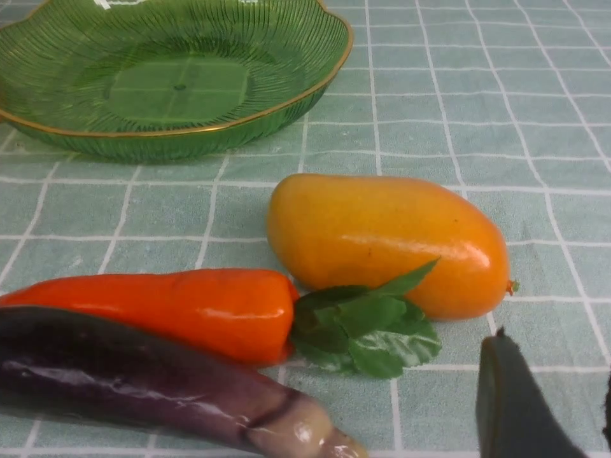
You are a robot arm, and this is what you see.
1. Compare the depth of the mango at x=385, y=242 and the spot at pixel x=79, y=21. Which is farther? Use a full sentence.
Comparing how far the mango at x=385, y=242 and the spot at pixel x=79, y=21 are from the camera, the farther is the spot at pixel x=79, y=21.
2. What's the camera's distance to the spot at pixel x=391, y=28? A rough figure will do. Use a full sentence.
Seen from the camera, the spot at pixel x=391, y=28 lies at a depth of 0.52 m.
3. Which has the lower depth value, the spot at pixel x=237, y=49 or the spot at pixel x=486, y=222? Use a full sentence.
Of the spot at pixel x=237, y=49 and the spot at pixel x=486, y=222, the shallower in depth is the spot at pixel x=486, y=222.
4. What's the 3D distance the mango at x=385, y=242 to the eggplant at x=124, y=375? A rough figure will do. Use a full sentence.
The vector from the mango at x=385, y=242 to the eggplant at x=124, y=375 has a length of 0.12 m.
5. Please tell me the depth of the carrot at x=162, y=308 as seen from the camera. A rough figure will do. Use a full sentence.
Relative to the camera, the carrot at x=162, y=308 sits at a depth of 0.24 m.
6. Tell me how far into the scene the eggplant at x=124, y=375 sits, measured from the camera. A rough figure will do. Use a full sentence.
The z-distance from the camera to the eggplant at x=124, y=375 is 0.21 m.
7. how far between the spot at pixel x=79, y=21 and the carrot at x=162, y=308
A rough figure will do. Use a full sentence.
The straight-line distance between the spot at pixel x=79, y=21 and the carrot at x=162, y=308 is 0.32 m.
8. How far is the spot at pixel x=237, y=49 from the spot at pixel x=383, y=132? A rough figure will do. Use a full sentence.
The distance from the spot at pixel x=237, y=49 to the spot at pixel x=383, y=132 is 0.16 m.
